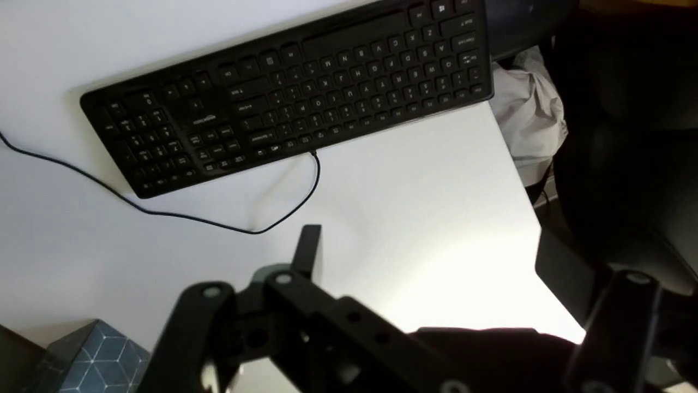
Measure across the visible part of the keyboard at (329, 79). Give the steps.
True span ≈ 44.7 cm
Edges: (105, 146), (486, 34)
Apparent span = √((486 - 105)² + (146 - 34)²) = 397 px
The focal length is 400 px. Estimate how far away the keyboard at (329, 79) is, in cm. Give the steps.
Distance = focal length × true span / apparent span = 400 × 44.7 / 397 = 45.0 cm
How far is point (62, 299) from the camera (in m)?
0.618
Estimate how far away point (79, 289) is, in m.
0.609
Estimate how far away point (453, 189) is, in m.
0.559
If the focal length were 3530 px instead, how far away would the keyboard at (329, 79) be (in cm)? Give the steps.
Distance = focal length × true span / apparent span = 3530 × 44.7 / 397 = 397.5 cm
